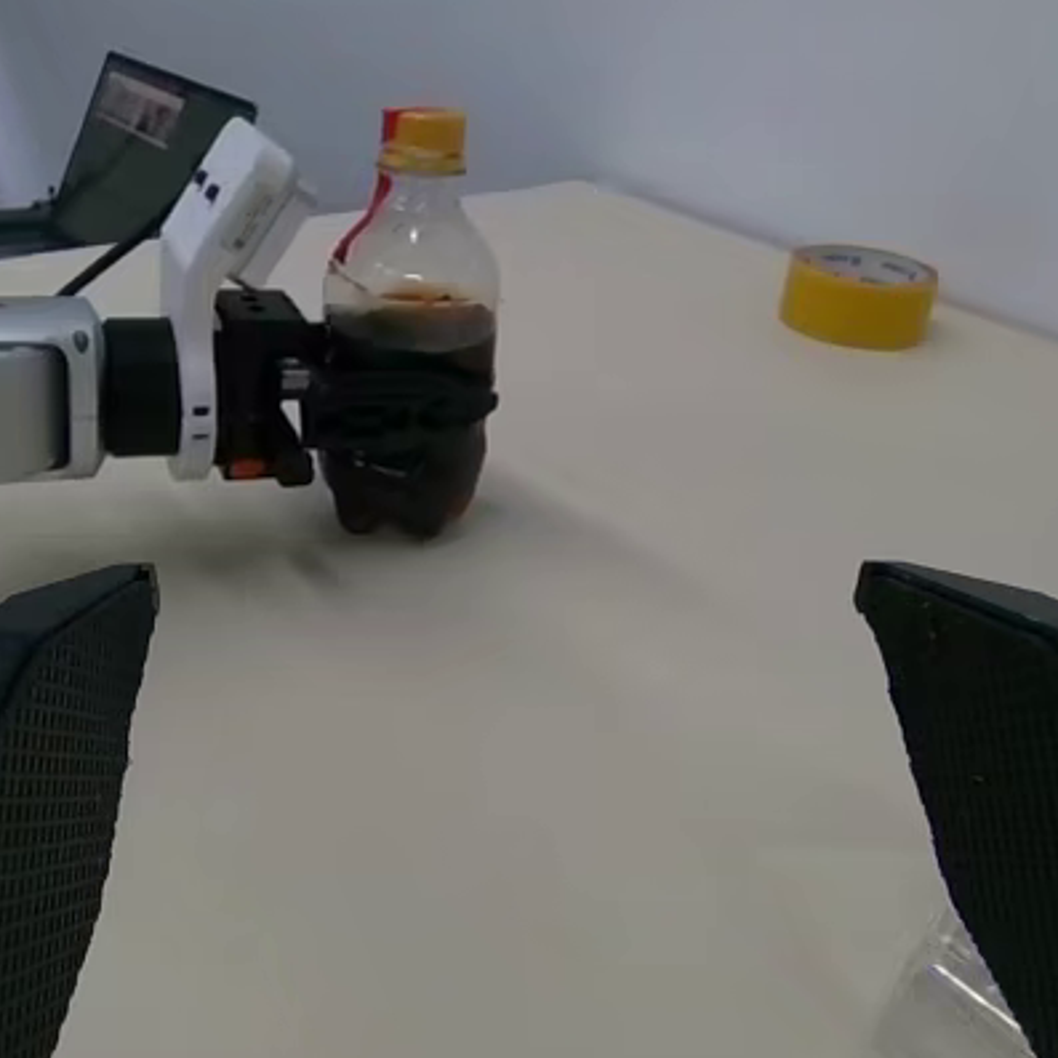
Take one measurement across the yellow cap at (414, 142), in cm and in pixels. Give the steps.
True size: about 2.6 cm
Edges: (387, 142), (465, 142)
Size in pixels = 465 - 387 = 78 px
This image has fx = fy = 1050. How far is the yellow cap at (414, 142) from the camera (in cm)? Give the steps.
Depth = focal length * true size / size in pixels = 1050 * 2.6 / 78 = 35.0 cm
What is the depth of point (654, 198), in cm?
87.1
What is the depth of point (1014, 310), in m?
0.682
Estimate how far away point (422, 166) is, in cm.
35.2
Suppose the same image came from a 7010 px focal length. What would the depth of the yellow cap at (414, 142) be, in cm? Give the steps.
Depth = focal length * true size / size in pixels = 7010 * 2.6 / 78 = 233.7 cm
